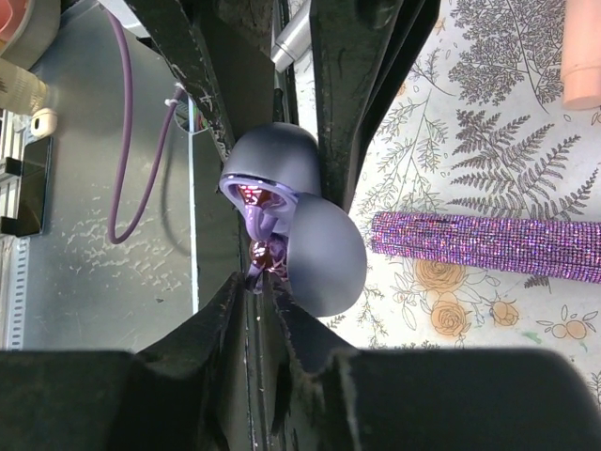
[INFO] sideways offset of the peach tube from fingertips: 9.4 inches right
[INFO] forward gap from the jaw tips along the tool axis to the peach tube: 8.1 inches
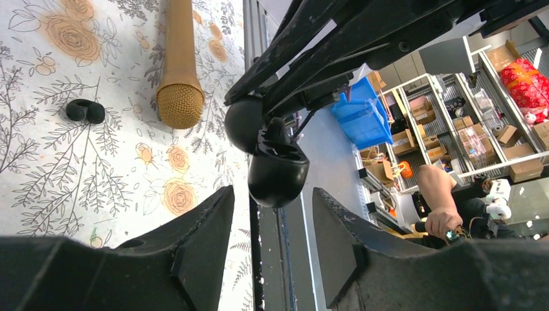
[INFO] sideways offset of the small black rounded earbud from fingertips: 6.2 inches left
[INFO] forward gap from the jaw tips along the tool axis to the small black rounded earbud: 3.7 inches
